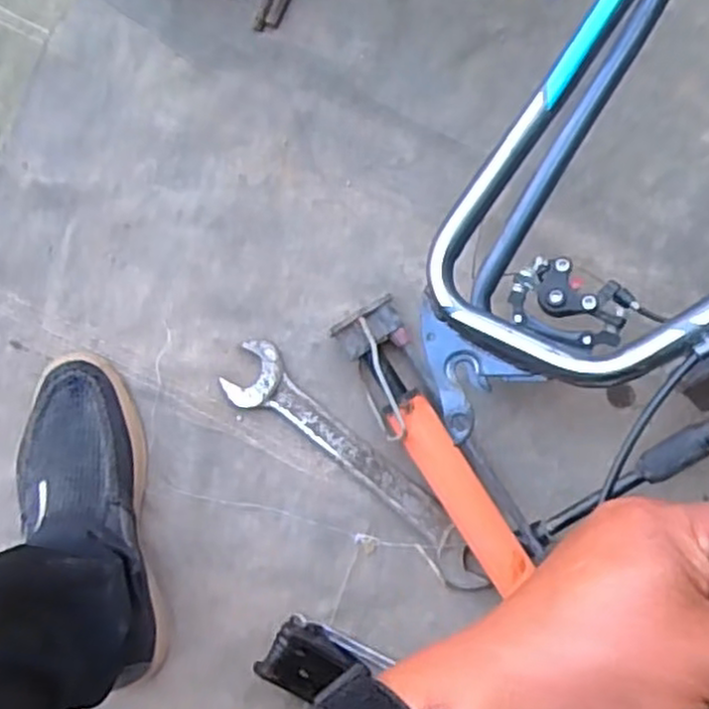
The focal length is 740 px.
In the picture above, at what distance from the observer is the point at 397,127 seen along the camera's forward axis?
0.609 meters

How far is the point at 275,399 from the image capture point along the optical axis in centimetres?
61.4

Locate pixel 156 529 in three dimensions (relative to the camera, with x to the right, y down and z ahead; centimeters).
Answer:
(-16.8, 14.8, 63.1)

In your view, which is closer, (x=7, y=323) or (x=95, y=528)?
(x=95, y=528)

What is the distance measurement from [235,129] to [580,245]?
29.7cm

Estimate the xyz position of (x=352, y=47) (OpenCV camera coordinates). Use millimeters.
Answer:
(-2, -250, 606)

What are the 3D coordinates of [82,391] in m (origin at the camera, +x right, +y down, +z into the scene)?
(-0.219, 0.030, 0.600)

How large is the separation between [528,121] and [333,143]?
0.731ft

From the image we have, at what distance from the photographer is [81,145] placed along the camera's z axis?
24.61 inches

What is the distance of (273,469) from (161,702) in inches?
8.65

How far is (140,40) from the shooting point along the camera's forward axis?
0.618 meters

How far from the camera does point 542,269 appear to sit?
0.550 meters

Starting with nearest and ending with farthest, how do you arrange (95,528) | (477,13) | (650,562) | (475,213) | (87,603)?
(650,562)
(475,213)
(87,603)
(95,528)
(477,13)

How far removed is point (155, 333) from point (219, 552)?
7.60 inches

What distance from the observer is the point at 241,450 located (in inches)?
24.49

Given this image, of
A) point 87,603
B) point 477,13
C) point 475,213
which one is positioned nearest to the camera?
point 475,213

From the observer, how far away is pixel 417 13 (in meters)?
0.604

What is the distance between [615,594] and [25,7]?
64.0 centimetres

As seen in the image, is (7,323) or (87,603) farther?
(7,323)

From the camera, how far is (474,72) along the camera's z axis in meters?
0.605

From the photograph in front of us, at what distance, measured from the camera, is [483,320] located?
41.2cm

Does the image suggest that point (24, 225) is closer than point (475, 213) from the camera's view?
No

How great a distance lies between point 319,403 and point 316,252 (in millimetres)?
125
